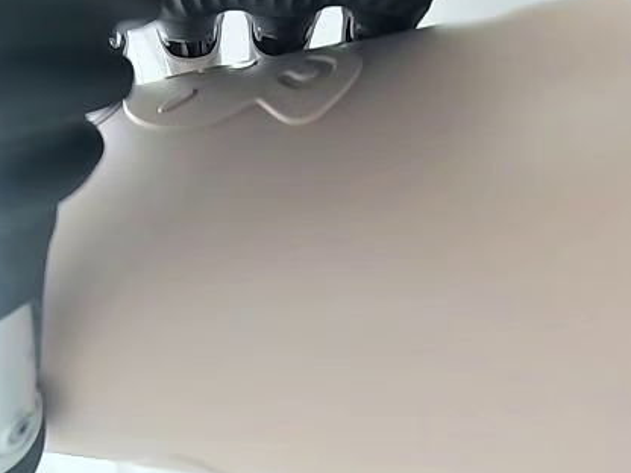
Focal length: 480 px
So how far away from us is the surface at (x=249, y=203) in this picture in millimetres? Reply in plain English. It's 86 millimetres away.
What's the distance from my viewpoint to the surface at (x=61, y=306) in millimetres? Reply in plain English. About 90 millimetres.
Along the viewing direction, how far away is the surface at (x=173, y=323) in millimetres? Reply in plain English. Its depth is about 87 millimetres.
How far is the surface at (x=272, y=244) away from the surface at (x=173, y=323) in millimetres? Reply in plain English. approx 24 millimetres
